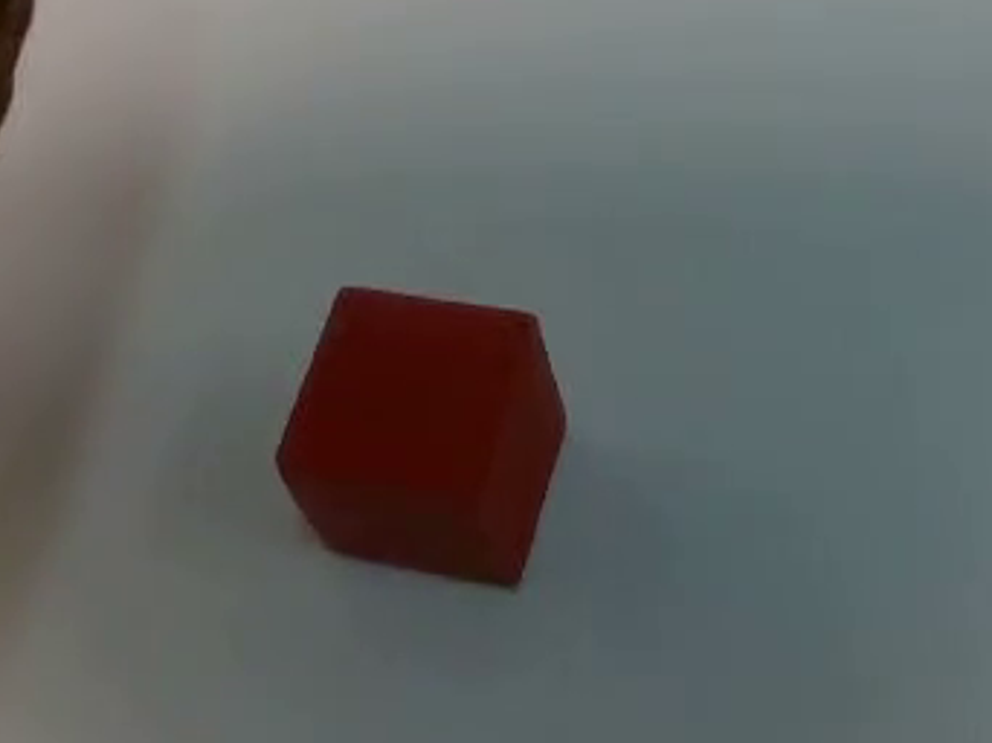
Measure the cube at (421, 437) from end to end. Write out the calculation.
Real span ≈ 6.6 cm
Endpoints: (394, 567), (450, 303)
Span in the image = √((450 − 394)² + (567 − 303)²) = 270 px
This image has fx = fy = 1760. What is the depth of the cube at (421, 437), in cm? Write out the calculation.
Distance from the camera = focal length × real span ÷ span in the image = 1760 × 6.6 ÷ 270 = 43.0 cm
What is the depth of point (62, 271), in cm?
49.9
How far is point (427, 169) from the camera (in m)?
0.494
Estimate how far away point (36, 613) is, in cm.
44.5
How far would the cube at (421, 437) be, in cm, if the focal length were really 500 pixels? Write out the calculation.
Distance from the camera = focal length × real span ÷ span in the image = 500 × 6.6 ÷ 270 = 12.2 cm
